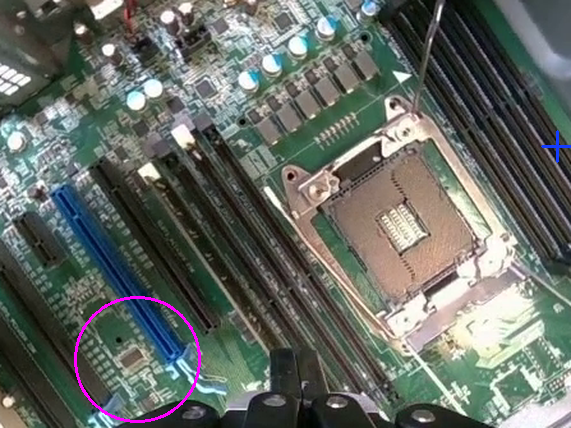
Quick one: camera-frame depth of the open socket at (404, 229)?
229 millimetres

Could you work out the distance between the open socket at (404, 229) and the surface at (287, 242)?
54 millimetres

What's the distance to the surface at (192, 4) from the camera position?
223 millimetres

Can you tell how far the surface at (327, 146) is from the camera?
228 millimetres

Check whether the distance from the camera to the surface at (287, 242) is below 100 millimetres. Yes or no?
No

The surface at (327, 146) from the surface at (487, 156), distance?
71 millimetres

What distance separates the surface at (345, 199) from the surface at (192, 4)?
111 millimetres

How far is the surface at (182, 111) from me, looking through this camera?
223 millimetres

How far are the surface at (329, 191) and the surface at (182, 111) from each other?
74 millimetres

